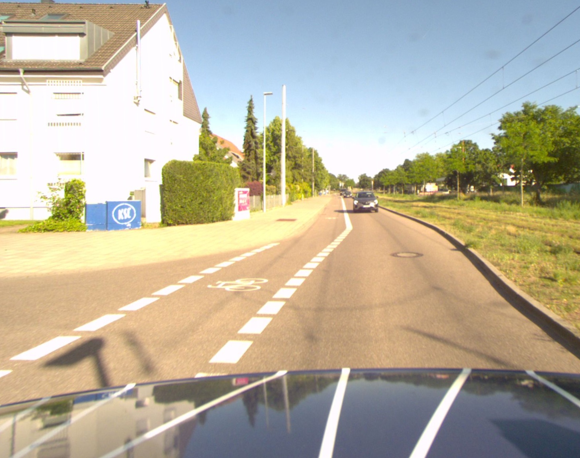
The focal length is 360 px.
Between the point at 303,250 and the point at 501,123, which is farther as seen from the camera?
the point at 501,123

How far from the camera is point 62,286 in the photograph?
300 inches

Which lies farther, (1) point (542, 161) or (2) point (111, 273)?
(1) point (542, 161)

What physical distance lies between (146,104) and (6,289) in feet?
51.6

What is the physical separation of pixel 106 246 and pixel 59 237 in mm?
2565

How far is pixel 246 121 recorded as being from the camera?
40.6m

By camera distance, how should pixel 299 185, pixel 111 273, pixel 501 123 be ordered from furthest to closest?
1. pixel 299 185
2. pixel 501 123
3. pixel 111 273

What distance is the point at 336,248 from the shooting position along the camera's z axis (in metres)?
10.6

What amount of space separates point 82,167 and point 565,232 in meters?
21.7

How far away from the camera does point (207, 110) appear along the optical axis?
40.5 meters

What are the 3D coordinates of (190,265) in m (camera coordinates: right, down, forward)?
(-2.24, 0.81, 9.09)

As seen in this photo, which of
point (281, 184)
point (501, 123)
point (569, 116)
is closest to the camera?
point (569, 116)

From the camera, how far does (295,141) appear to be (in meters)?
53.8

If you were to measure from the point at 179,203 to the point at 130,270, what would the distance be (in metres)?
6.70

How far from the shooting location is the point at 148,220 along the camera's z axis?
15.5m

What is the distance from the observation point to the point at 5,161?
750 inches

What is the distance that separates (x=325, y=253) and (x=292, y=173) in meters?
39.9

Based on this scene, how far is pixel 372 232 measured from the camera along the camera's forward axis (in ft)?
52.4

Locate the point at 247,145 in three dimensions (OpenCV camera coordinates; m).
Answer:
(-4.51, -9.44, 40.77)

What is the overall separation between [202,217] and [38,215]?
834 cm

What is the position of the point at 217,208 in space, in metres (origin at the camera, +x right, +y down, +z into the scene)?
(-3.06, -0.99, 16.64)

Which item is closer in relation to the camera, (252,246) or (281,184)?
(252,246)

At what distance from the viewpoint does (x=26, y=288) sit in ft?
25.4
